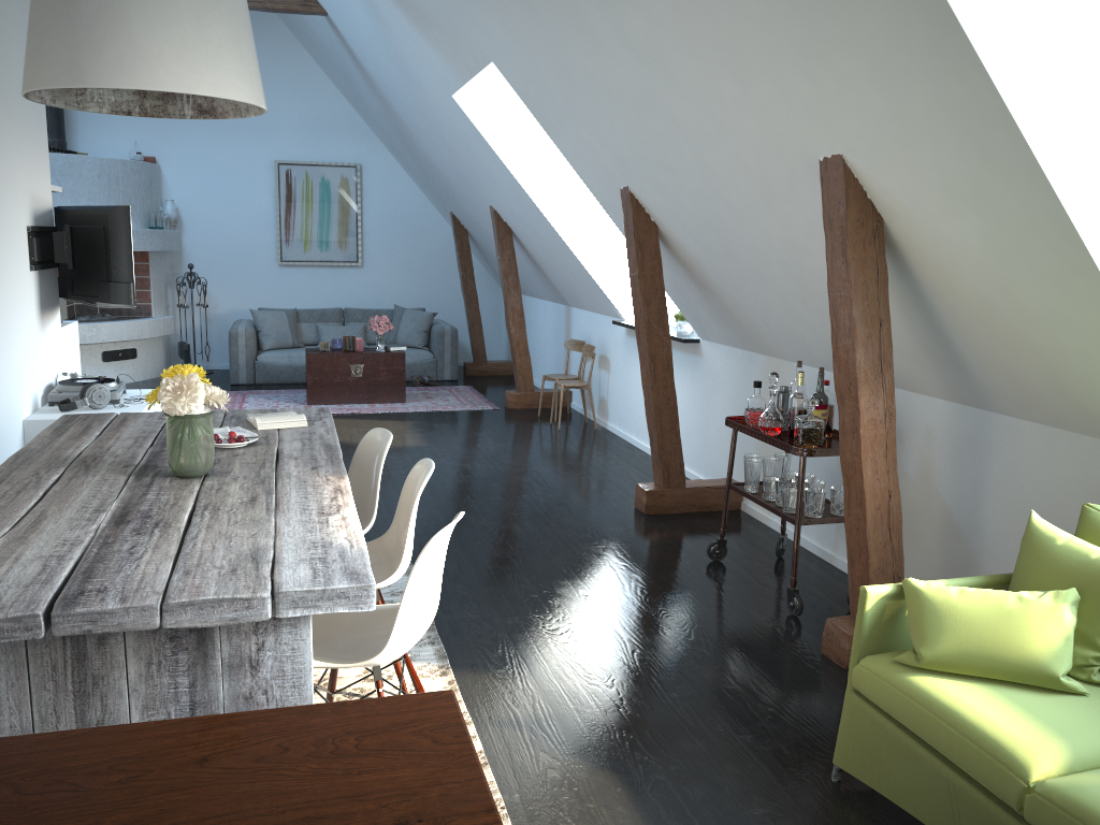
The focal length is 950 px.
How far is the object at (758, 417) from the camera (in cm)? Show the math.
Edges: (745, 422), (787, 419)
True size: about 19.9 cm
Size in the image = sqrt((787 - 745)^2 + (422 - 419)^2) = 42 px
Depth = focal length * true size / size in the image = 950 * 19.9 / 42 = 450.1 cm
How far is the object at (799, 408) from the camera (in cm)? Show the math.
Edges: (801, 367), (795, 440)
True size: about 32.4 cm
Size in the image = sqrt((801 - 795)^2 + (440 - 367)^2) = 73 px
Depth = focal length * true size / size in the image = 950 * 32.4 / 73 = 421.6 cm
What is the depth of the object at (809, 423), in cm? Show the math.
Edges: (811, 406), (811, 448)
True size: about 17.8 cm
Size in the image = 448 - 406 = 42 px
Depth = focal length * true size / size in the image = 950 * 17.8 / 42 = 402.6 cm
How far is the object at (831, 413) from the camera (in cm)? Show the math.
Edges: (827, 379), (831, 440)
True size: about 27.6 cm
Size in the image = sqrt((831 - 827)^2 + (440 - 379)^2) = 61 px
Depth = focal length * true size / size in the image = 950 * 27.6 / 61 = 429.8 cm
